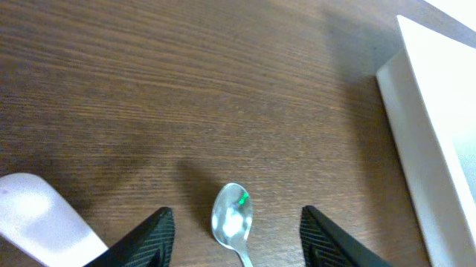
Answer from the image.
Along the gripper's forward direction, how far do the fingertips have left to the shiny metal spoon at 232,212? roughly 31 millimetres
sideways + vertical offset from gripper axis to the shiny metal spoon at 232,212 left 3 millimetres and down 27 millimetres
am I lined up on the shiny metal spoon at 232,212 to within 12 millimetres no
